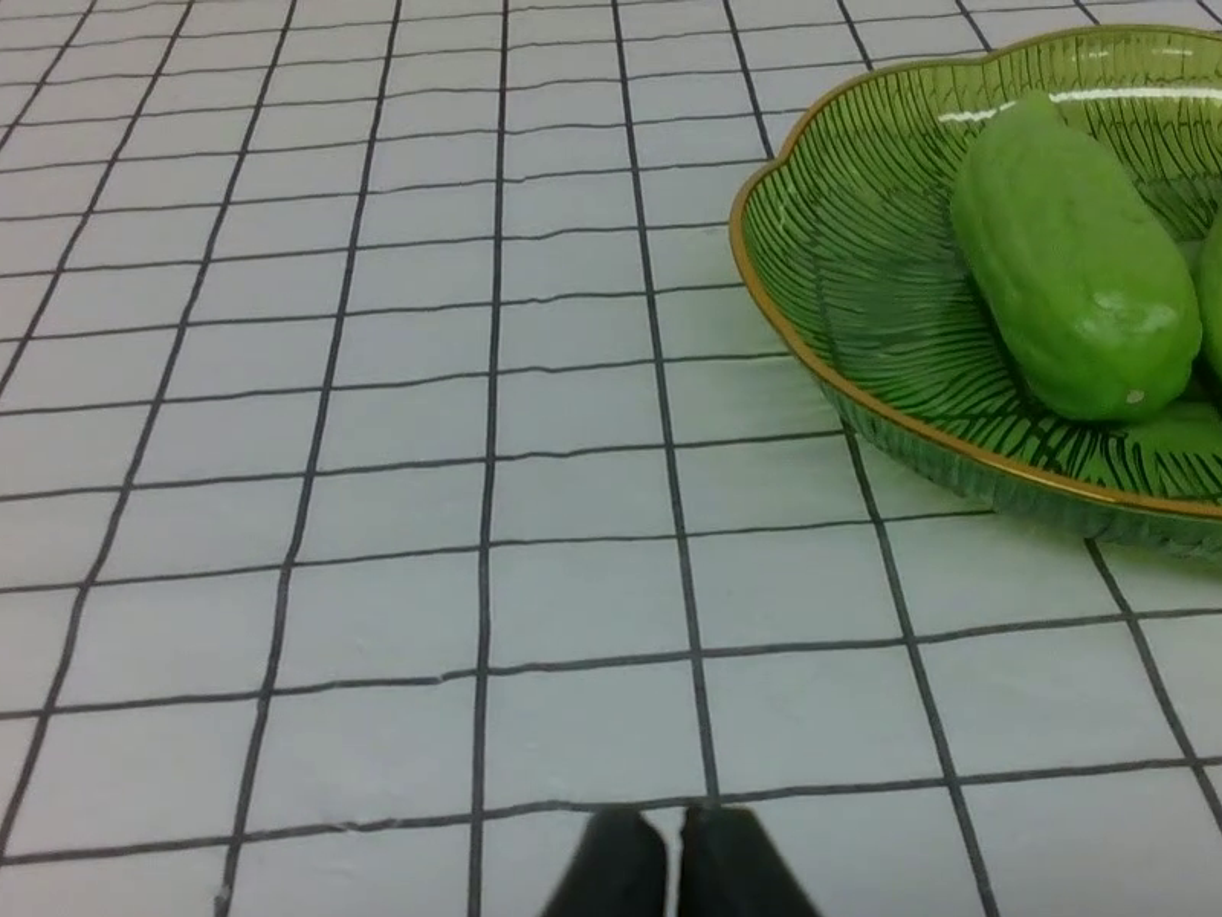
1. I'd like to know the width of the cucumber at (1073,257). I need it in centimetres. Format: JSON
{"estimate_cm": 4.6}
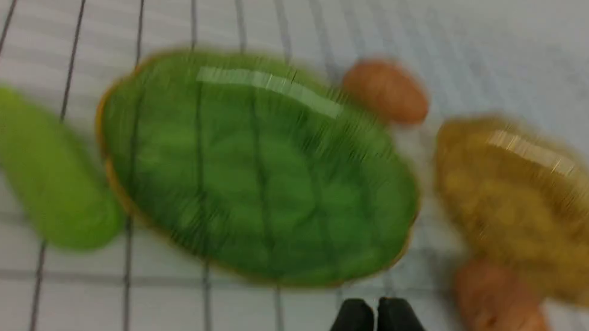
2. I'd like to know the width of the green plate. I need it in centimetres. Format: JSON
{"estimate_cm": 23.7}
